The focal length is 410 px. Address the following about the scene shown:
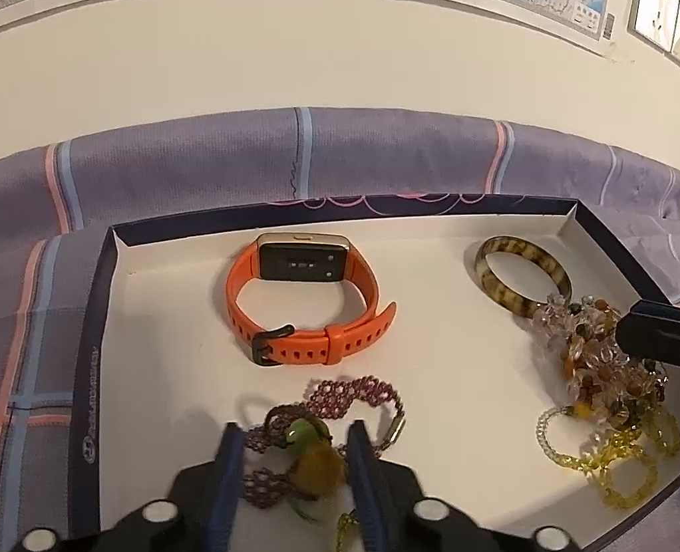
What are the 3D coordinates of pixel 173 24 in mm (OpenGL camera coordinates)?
(-97, 163, -207)

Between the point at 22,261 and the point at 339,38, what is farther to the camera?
the point at 339,38

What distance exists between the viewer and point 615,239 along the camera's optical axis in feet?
0.75

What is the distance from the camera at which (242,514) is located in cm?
11.3

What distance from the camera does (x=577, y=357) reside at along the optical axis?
0.545 feet

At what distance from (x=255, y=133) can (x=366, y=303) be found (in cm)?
14.6

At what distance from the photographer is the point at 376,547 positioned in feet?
0.22

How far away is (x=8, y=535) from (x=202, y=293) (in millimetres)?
136

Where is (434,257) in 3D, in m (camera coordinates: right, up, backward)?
(0.052, 0.011, -0.223)

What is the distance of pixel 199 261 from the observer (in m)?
0.20

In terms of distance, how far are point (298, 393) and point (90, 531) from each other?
0.09 m

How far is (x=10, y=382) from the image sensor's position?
0.13 m

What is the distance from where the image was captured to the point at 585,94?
324mm

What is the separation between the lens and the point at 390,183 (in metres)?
0.30

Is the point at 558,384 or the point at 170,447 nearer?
the point at 170,447

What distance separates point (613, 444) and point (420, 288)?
123 mm

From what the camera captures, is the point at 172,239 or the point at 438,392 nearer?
the point at 438,392

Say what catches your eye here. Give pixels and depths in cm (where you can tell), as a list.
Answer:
- orange smartwatch [303,300]: 18.7 cm
- purple beaded bracelet [344,396]
- shallow white tray [171,327]: 16.6 cm
